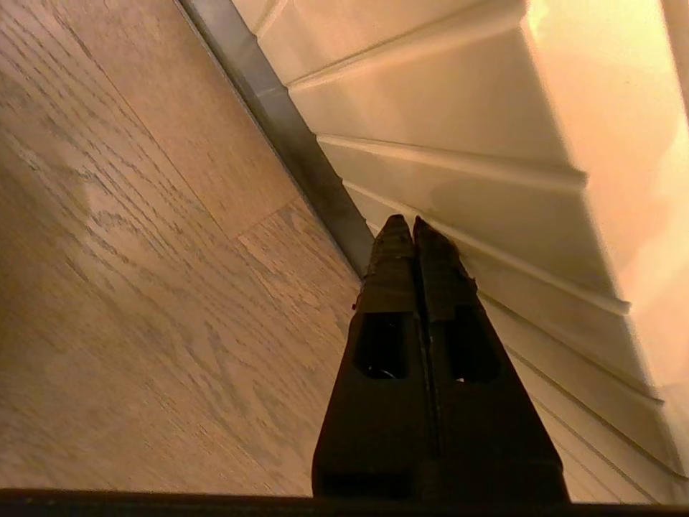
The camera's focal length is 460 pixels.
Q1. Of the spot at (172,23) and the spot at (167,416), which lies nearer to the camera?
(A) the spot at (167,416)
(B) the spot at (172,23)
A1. (B) the spot at (172,23)

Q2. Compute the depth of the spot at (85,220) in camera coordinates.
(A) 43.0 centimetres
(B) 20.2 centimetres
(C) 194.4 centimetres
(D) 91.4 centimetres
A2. (A) 43.0 centimetres

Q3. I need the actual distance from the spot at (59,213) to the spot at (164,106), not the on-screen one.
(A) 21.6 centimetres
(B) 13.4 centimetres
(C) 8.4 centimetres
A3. (B) 13.4 centimetres

